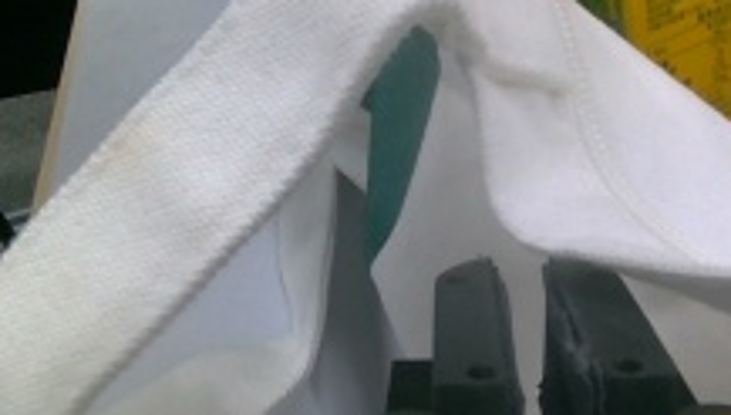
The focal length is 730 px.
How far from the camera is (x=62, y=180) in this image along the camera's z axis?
0.933ft

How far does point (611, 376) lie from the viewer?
0.231ft

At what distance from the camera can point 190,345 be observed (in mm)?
209

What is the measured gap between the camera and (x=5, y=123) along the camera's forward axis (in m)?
1.531

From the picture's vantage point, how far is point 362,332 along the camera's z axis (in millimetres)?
197

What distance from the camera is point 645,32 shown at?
0.527 feet

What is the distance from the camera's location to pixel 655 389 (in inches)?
2.75
